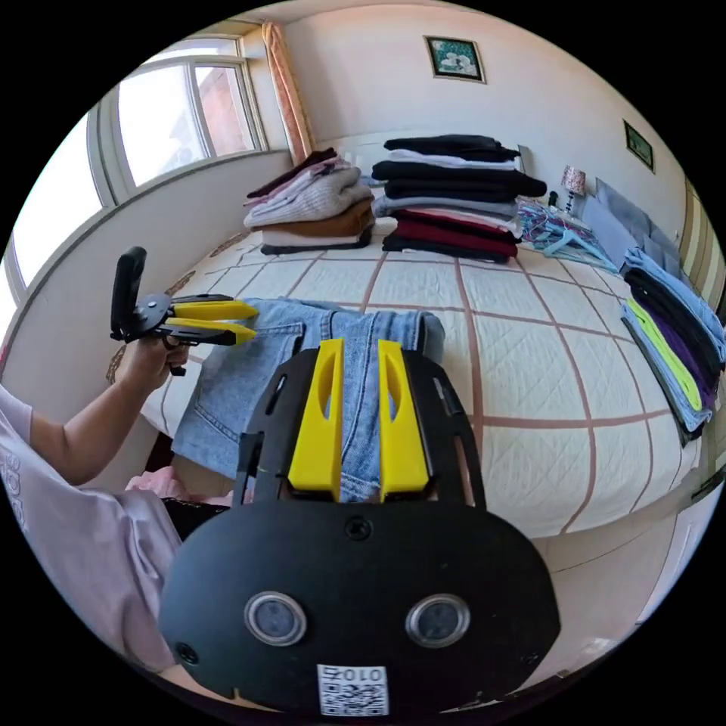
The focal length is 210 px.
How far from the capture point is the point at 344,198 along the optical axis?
1.667 feet

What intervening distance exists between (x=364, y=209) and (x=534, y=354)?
2.170 ft

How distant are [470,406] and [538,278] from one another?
1.641 ft

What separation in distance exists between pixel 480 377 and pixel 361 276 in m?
0.373

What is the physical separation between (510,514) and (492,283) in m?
0.479

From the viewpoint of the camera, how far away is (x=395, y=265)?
1.695 feet

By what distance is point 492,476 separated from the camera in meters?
0.218

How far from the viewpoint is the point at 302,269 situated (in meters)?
0.573

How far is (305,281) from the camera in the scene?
529 mm

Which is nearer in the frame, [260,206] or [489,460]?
[489,460]

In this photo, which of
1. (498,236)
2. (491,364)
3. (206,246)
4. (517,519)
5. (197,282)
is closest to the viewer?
(517,519)

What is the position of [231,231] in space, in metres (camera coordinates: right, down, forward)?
(-0.866, -0.919, 1.047)

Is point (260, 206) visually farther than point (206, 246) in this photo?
No

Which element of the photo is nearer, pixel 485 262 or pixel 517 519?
pixel 517 519

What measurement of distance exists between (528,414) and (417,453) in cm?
28.5

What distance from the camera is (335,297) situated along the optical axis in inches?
18.18

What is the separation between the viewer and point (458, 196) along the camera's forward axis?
0.366 meters

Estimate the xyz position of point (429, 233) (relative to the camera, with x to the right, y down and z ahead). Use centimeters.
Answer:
(18.6, -38.5, 49.7)

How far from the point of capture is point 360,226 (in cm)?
56.8

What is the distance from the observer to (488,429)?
0.247 meters

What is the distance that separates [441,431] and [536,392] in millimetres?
304

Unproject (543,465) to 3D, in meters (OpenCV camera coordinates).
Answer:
(0.244, 0.127, 0.205)

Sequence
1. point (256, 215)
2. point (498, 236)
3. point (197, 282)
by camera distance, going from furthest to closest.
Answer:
1. point (197, 282)
2. point (256, 215)
3. point (498, 236)
